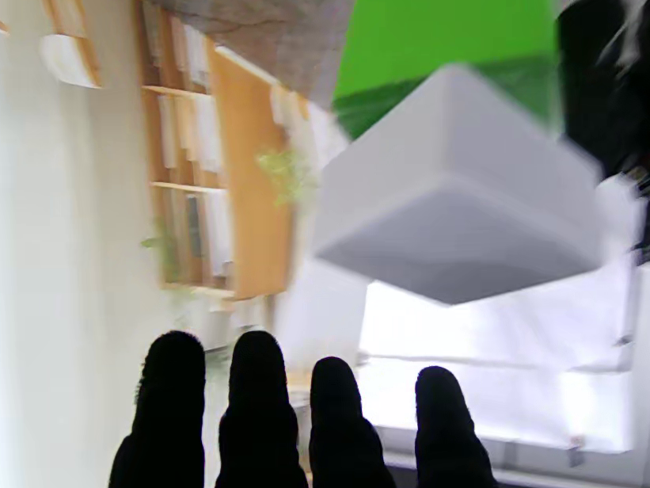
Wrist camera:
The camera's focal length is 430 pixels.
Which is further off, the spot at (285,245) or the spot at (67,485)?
The spot at (285,245)
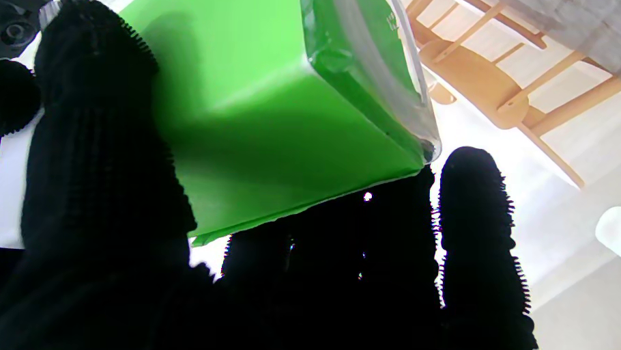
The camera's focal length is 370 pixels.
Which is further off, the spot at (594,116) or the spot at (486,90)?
The spot at (486,90)
